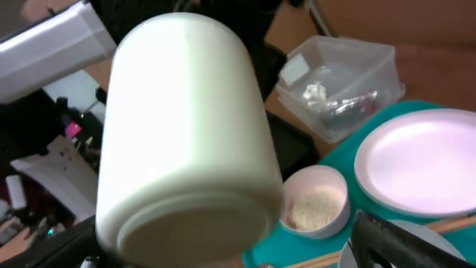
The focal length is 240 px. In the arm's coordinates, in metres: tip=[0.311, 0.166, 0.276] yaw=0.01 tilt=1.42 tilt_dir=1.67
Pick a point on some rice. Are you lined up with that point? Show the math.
Rice: at (317, 204)
Spot straight below the gripper: (235, 221)
Offset right in the picture ≈ -0.013 m (measured in the arm's xy plane; from this camera angle, the point appears right of the landing spot)
Offset up in the picture ≈ 0.201 m
Picture right, in the arm's axes = (cos(yaw), sin(yaw)) = (cos(0.01), sin(0.01)) = (1.000, 0.010)
Picture up, in the arm's axes = (-sin(yaw), cos(yaw)) = (-0.010, 1.000)
Move = offset right × picture right + offset up × picture up = -0.013 × (1.000, 0.010) + 0.201 × (-0.010, 1.000) = (-0.015, 0.201) m
New position = tip + move = (0.311, 0.166) + (-0.015, 0.201) = (0.296, 0.367) m
Length of the move = √((-0.015)² + 0.201²) = 0.202 m
Lined up (within 0.02 m)? 0.202 ≥ 0.02, so no
